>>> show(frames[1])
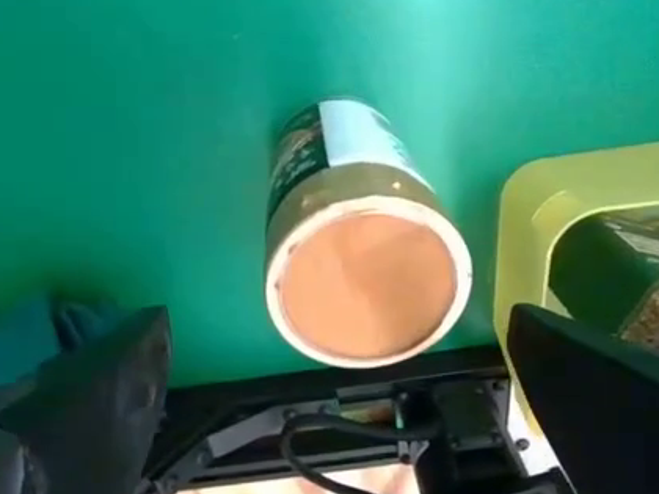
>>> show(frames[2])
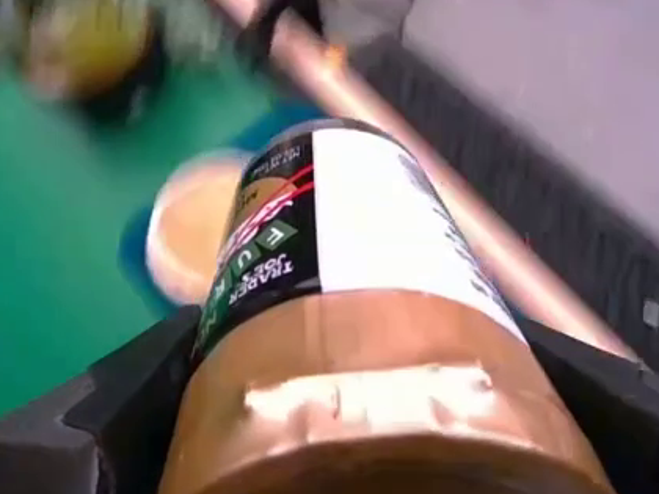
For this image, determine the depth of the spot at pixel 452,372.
Approx. 6.1 cm.
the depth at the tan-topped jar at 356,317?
Approx. 6.8 cm.
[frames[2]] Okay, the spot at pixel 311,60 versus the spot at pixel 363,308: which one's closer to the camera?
The spot at pixel 363,308.
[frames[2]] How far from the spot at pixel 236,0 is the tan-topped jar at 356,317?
Approx. 33.9 cm.
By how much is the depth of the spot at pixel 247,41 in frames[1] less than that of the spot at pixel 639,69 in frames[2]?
101.0 cm.
